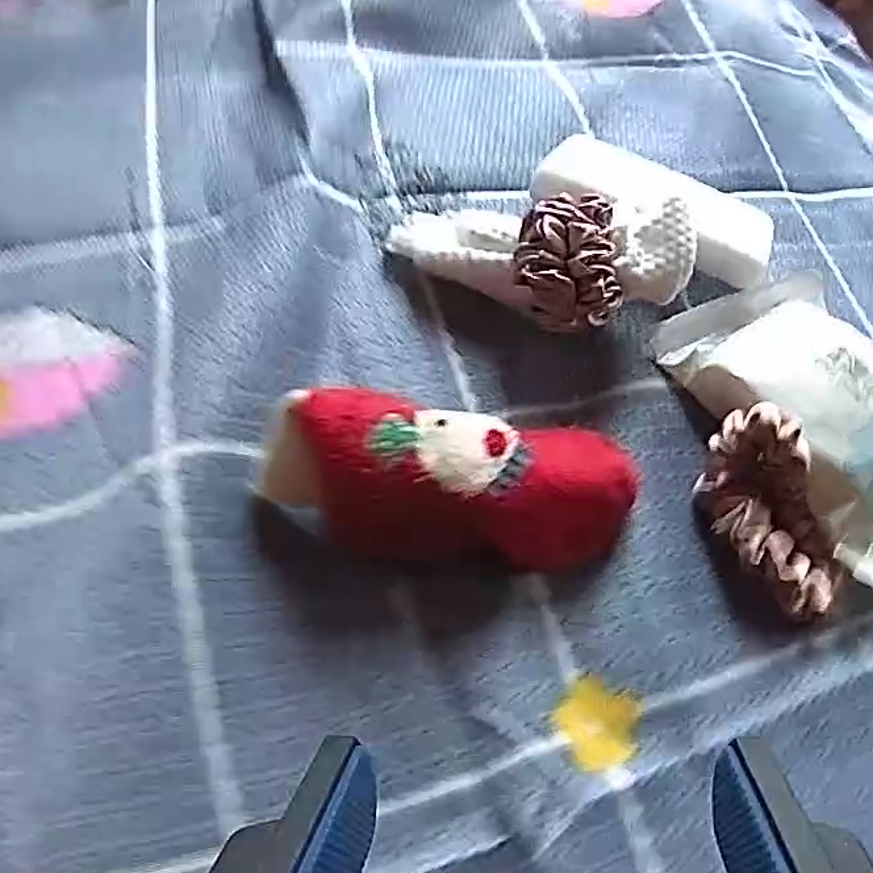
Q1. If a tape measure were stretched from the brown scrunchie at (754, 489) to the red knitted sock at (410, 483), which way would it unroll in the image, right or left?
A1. left

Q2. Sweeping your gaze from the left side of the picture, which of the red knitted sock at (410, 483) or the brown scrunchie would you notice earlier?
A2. the red knitted sock

